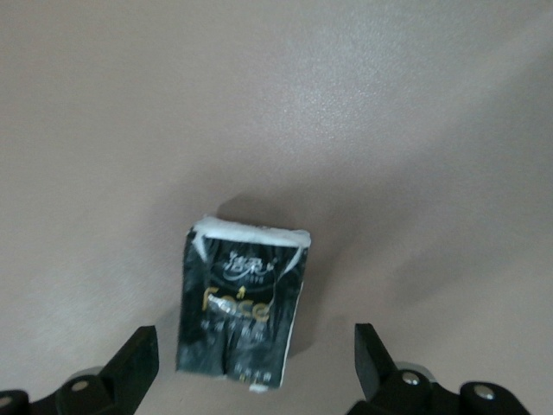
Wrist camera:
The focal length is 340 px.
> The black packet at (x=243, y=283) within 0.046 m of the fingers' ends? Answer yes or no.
Yes
